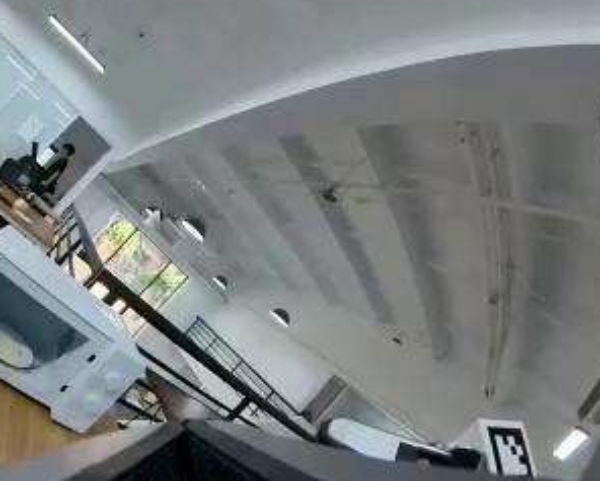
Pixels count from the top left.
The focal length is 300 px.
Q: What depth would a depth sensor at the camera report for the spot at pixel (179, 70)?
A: Around 13.2 ft
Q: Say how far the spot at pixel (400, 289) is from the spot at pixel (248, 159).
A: Around 10.2 ft
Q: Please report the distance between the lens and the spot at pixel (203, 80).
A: Around 13.0 ft
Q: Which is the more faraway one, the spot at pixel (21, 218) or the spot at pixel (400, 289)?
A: The spot at pixel (400, 289)
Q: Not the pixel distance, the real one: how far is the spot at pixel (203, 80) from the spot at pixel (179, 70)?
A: Around 1.6 ft
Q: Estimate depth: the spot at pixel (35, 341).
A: Around 1.9 ft
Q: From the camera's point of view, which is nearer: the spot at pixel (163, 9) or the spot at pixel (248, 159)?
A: The spot at pixel (163, 9)
